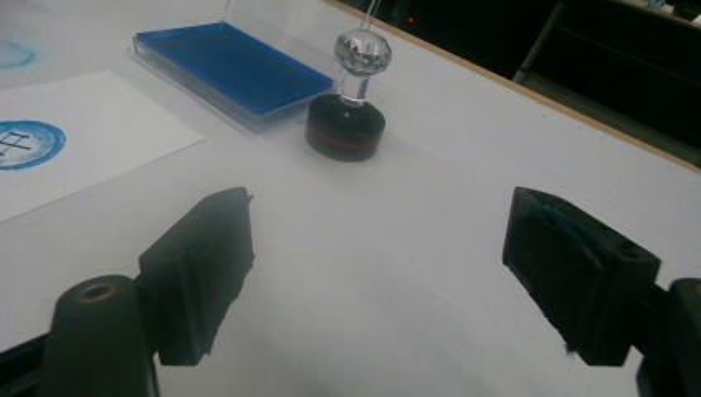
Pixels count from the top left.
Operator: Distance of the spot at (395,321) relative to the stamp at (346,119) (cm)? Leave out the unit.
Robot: 12.9
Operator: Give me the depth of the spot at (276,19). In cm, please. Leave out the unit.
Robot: 41.4
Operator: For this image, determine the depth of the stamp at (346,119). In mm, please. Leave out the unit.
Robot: 230
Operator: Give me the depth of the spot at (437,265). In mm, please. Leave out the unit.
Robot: 190
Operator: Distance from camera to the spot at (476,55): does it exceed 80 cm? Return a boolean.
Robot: true
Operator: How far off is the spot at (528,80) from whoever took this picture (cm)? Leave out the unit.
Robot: 155.6
